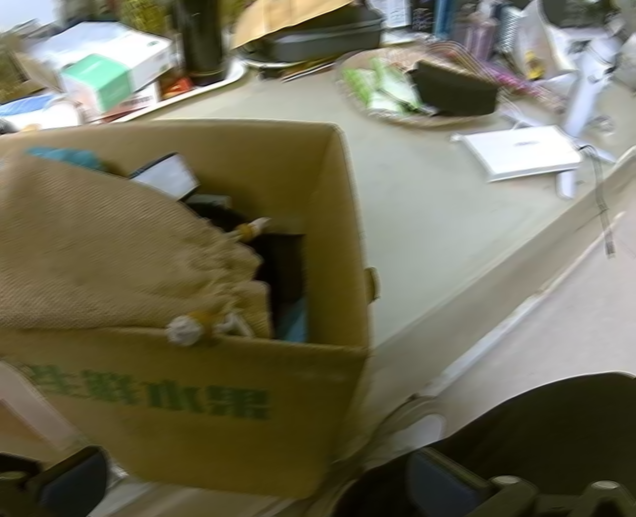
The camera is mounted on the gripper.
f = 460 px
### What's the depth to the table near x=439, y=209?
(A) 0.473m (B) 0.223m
A

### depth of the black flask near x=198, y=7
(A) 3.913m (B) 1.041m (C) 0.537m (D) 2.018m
C

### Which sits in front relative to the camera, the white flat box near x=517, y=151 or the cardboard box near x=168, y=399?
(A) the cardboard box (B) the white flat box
A

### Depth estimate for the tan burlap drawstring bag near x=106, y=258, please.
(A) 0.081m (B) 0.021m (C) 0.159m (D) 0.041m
C

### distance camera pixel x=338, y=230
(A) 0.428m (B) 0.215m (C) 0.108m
B

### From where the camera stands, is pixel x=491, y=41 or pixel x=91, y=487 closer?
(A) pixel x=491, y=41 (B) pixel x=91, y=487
B

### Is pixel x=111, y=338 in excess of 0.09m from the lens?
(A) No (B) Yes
B

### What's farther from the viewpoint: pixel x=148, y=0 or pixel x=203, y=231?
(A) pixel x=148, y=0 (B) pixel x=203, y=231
A

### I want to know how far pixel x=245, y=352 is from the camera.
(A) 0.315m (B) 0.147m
B

